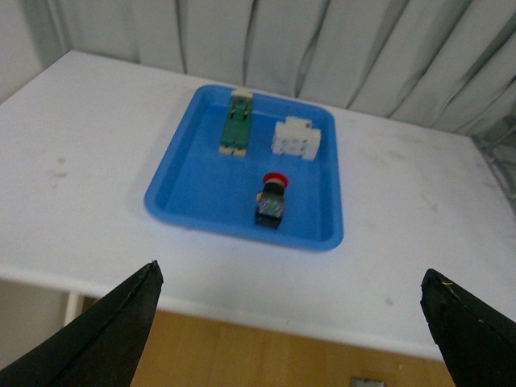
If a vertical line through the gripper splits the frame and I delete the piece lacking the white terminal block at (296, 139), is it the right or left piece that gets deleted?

left

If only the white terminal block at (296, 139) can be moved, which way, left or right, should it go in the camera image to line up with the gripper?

left

